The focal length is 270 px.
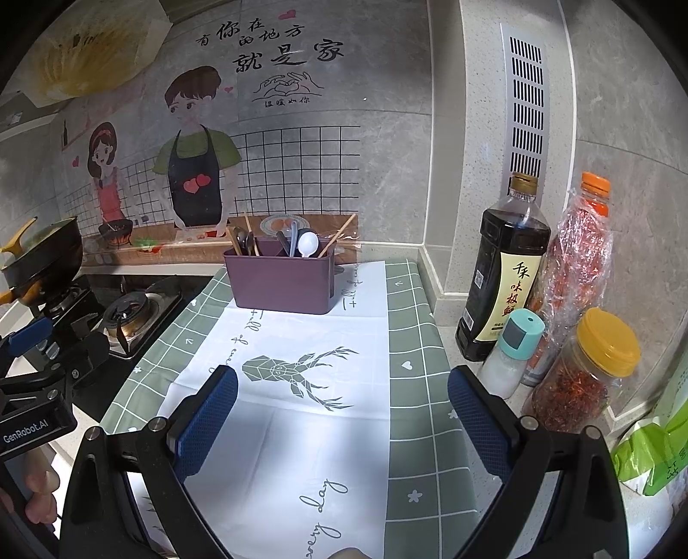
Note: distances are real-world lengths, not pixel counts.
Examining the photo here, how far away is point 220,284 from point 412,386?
1.394 ft

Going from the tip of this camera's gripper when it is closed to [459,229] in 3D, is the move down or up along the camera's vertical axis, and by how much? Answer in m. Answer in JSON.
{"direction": "up", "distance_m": 0.128}

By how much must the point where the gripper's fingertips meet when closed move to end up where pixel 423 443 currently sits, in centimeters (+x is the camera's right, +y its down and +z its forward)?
(8.6, 12.8, 11.5)

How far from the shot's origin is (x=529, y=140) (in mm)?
260

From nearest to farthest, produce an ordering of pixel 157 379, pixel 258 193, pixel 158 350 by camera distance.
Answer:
pixel 157 379, pixel 158 350, pixel 258 193

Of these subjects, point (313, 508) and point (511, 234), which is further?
point (511, 234)

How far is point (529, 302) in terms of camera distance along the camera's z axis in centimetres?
28.6

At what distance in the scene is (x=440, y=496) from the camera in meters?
0.181

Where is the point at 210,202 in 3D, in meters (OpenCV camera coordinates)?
(-0.325, -0.218, 0.562)

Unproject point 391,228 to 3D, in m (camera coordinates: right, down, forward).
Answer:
(0.105, -0.140, 0.565)

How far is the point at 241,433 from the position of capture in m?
0.263

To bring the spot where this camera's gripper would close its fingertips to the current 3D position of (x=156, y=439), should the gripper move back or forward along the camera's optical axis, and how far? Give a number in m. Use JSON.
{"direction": "back", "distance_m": 0.075}

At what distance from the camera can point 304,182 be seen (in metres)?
0.526

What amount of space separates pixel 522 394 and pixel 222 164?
718 mm

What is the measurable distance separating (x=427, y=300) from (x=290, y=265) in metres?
0.246

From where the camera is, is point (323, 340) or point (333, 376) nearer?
point (333, 376)

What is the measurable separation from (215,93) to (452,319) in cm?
67.4

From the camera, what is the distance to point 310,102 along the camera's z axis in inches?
16.92

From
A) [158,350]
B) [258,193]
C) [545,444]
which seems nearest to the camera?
[545,444]

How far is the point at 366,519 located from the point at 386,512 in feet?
0.065

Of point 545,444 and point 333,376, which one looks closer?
point 545,444

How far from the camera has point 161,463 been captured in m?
0.046

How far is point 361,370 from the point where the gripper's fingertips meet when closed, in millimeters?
235

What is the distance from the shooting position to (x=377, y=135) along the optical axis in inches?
18.06

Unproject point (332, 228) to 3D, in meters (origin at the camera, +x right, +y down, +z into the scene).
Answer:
(-0.024, -0.141, 0.578)

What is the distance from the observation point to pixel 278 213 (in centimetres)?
56.8

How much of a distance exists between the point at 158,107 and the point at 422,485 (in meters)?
0.874
